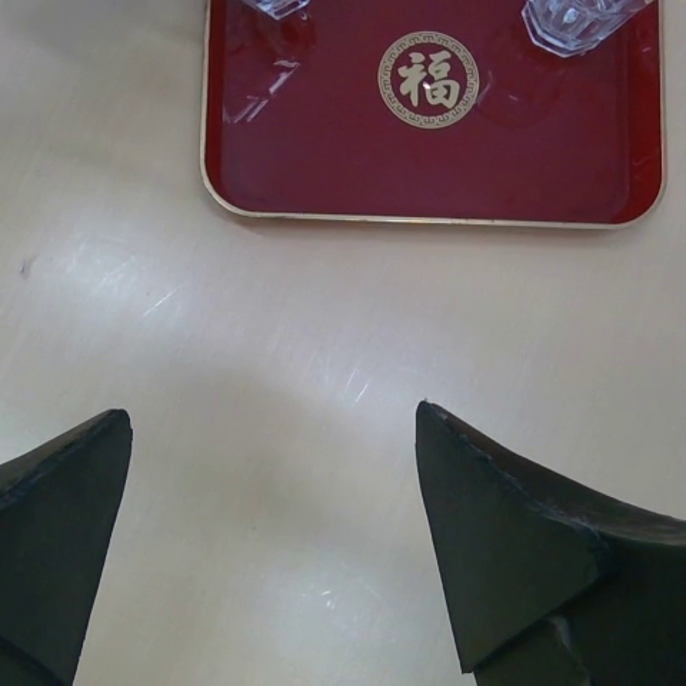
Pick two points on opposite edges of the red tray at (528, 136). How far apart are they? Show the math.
Physical size ≈ 23.8 cm
Opposite edges: (204, 106), (663, 116)
Size in the image = √((663 − 204)² + (116 − 106)²) = 459 px
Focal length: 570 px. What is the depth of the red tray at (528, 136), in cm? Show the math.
Depth = focal length × physical size / size in the image = 570 × 23.8 / 459 = 29.6 cm
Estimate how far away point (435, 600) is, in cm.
28.6
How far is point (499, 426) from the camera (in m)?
0.293
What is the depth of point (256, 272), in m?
0.297
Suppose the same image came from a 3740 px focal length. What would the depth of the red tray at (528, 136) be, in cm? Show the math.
Depth = focal length × physical size / size in the image = 3740 × 23.8 / 459 = 193.9 cm
